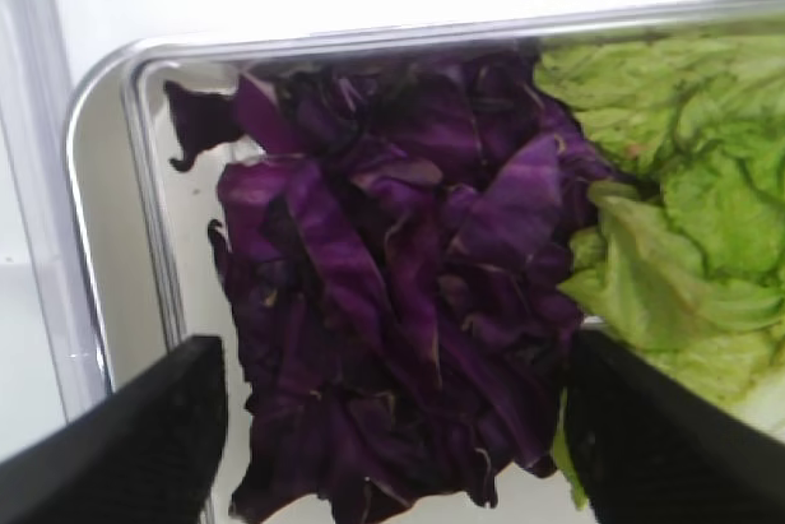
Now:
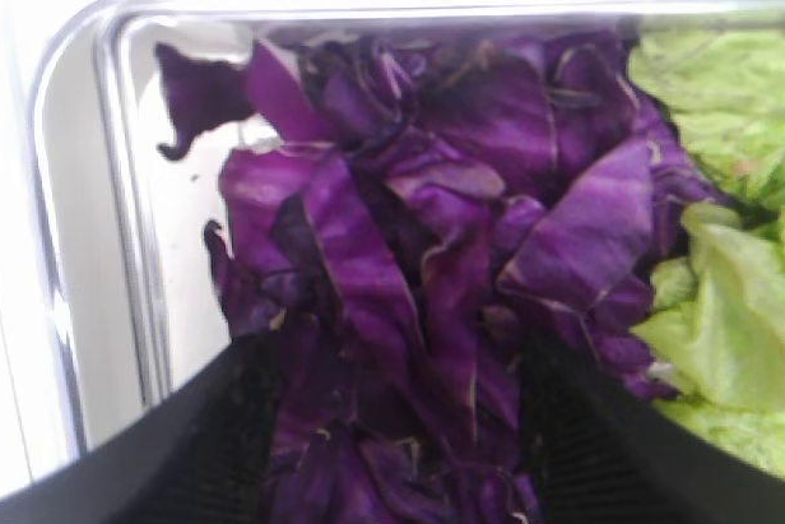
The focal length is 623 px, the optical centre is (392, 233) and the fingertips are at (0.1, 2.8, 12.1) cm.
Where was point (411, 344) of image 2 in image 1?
[382, 312]
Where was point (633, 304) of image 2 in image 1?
[555, 264]
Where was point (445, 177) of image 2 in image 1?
[396, 171]
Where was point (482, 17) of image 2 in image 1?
[411, 46]
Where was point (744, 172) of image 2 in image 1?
[635, 154]
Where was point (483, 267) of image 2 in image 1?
[434, 243]
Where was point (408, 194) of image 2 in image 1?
[367, 186]
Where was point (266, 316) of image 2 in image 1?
[262, 296]
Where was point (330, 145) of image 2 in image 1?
[305, 155]
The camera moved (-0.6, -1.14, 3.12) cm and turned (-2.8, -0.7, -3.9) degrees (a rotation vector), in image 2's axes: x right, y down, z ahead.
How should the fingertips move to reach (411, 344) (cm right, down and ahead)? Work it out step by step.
Same point in image 1: (382, 312)
Lens distortion: small
Without the rotation = (382, 312) rotated by (2.8, 0.7, 3.9) degrees = (385, 281)
Disparity in y = 281 - 344 = -63 px
Pixels from centre = 281 - 233 = 48 px
Depth = (focal length · move down - pixels from centre · move ahead) / disparity = (623 · (-1.14) - 48 · 3.12) / (-63) = (-710.22 - 149.76) / (-63) = -859.98 / (-63) = 13.7 cm
Right of the camera = (x - centre x) · depth / focal length = (411 - 392) · 13.7 / 623 = 0.4 cm
Down from the camera = (y - centre y) · depth / focal length = (344 - 233) · 13.7 / 623 = 2.4 cm
Offset = (right, down, depth) - fingertips = (0.4, 2.4, 13.7) - (0.1, 2.8, 12.1) = (0.3, -0.4, 1.6) cm
If I closed now, would that point be between the fingertips? no
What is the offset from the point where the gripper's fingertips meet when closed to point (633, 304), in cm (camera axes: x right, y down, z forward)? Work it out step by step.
Same point in image 1: (555, 264)
Lens distortion: small
Without the rotation = (555, 264) rotated by (2.8, 0.7, 3.9) degrees = (561, 245)
Disparity in x = 561 - 633 = -72 px
Pixels from centre = 561 - 392 = 169 px
Depth = (focal length · move right - pixels from centre · move ahead) / disparity = (623 · (-0.6) - 169 · 3.12) / (-72) = (-373.8 - 527.28) / (-72) = -901.08 / (-72) = 12.5 cm
Right of the camera = (x - centre x) · depth / focal length = (633 - 392) · 12.5 / 623 = 4.8 cm
Down from the camera = (y - centre y) · depth / focal length = (304 - 233) · 12.5 / 623 = 1.4 cm
Offset = (right, down, depth) - fingertips = (4.8, 1.4, 12.5) - (0.1, 2.8, 12.1) = (4.7, -1.4, 0.4) cm
If I closed now, would that point be between the fingertips? maybe
